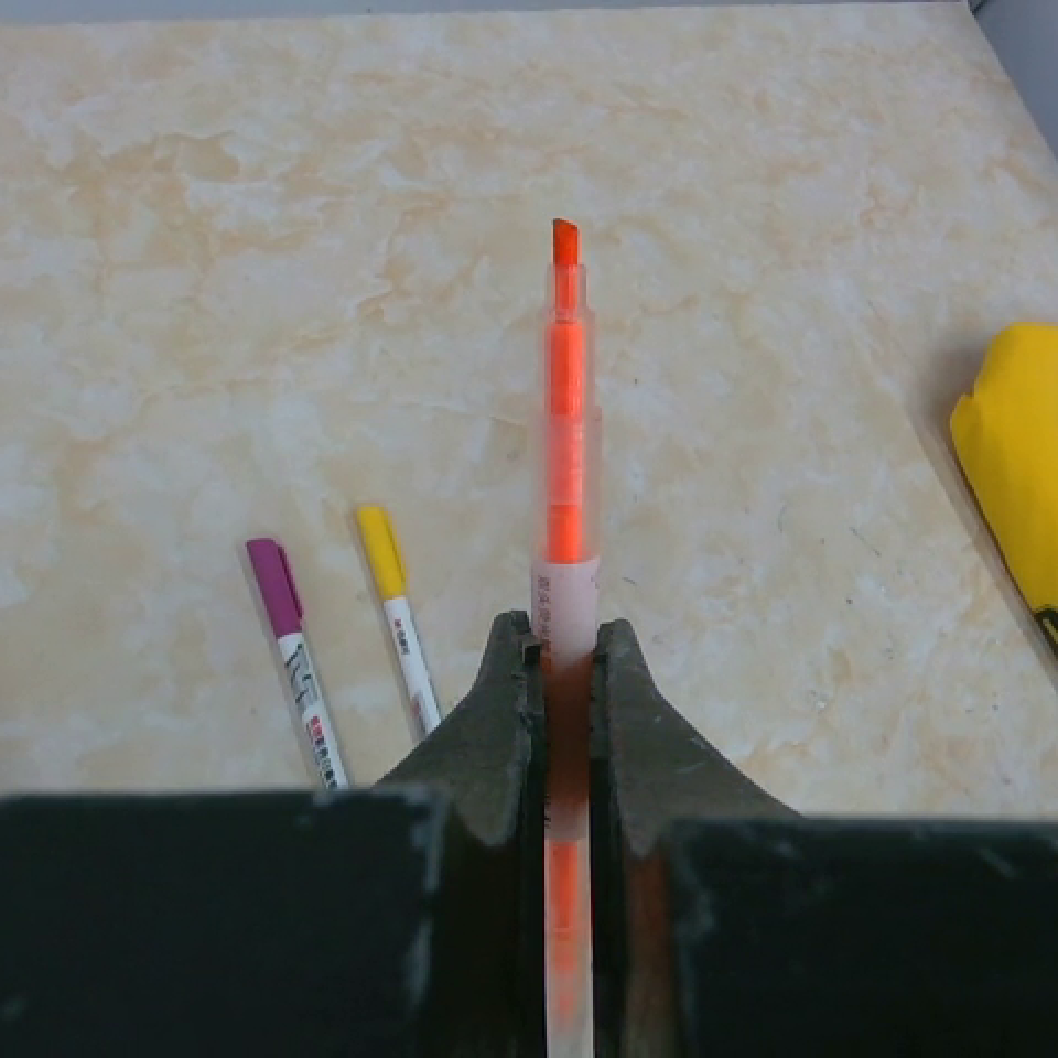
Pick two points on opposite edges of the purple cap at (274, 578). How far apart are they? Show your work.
Real size ≈ 4.1 cm
Opposite edges: (262, 539), (291, 634)
Size in pixels = √((291 - 262)² + (634 - 539)²) = 99 px
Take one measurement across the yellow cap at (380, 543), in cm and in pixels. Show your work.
Real size ≈ 4.0 cm
Opposite edges: (369, 506), (396, 595)
Size in pixels = √((396 - 369)² + (595 - 506)²) = 93 px
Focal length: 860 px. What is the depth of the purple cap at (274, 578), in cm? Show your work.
Depth = focal length · real size / size in pixels = 860 · 4.1 / 99 = 35.6 cm
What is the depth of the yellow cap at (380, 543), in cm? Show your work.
Depth = focal length · real size / size in pixels = 860 · 4.0 / 93 = 37.0 cm
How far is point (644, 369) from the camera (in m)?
0.465
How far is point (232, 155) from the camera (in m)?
0.410
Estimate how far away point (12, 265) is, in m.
0.356
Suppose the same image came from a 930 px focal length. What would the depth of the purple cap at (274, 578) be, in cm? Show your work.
Depth = focal length · real size / size in pixels = 930 · 4.1 / 99 = 38.5 cm
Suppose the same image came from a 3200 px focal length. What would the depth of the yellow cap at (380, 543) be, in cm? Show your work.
Depth = focal length · real size / size in pixels = 3200 · 4.0 / 93 = 137.6 cm
